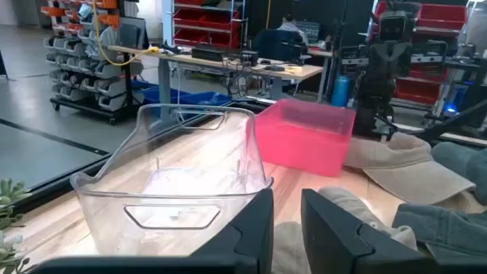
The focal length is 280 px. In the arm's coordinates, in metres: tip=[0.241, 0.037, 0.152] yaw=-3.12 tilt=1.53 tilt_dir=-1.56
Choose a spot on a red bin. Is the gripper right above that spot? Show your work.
Red bin: at (305, 134)
Where the gripper would land: below the picture
Error right in the picture ~ 0.076 m
Error up in the picture ~ 0.370 m
Picture right, in the arm's axes = (cos(yaw), sin(yaw)) = (cos(-3.12), sin(-3.12)) = (-1.000, -0.022)
Picture up, in the arm's axes = (-sin(yaw), cos(yaw)) = (0.022, -1.000)
Move = error right * picture right + error up * picture up = 0.076 * (-1.000, -0.022) + 0.370 * (0.022, -1.000) = (-0.068, -0.372) m
Goal = tip + move = (0.241, 0.037) + (-0.068, -0.372) = (0.173, -0.335) m
Distance to move = sqrt((-0.068)**2 + (-0.372)**2) = 0.378 m
Lined up (within 0.02 m)? 0.378 >= 0.02, so no
